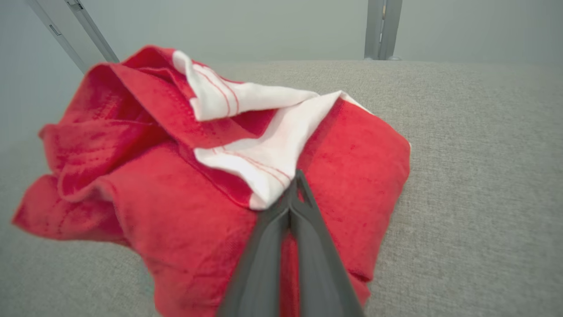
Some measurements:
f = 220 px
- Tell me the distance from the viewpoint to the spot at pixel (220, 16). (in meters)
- Looking through the camera, the spot at pixel (220, 16) is about 0.620 meters away.
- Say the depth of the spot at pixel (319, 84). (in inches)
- Relative to the camera, the spot at pixel (319, 84) sits at a depth of 10.3 inches.
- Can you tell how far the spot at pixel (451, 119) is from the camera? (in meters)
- The spot at pixel (451, 119) is at a depth of 0.183 meters.
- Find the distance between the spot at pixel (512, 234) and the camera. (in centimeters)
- Along the camera's viewing axis, the spot at pixel (512, 234) is 11.7 centimeters out.
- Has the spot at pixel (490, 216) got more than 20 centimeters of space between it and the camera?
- No.
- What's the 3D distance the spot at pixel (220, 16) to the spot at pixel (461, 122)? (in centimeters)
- distance from the spot at pixel (220, 16) to the spot at pixel (461, 122) is roughly 66.8 centimeters
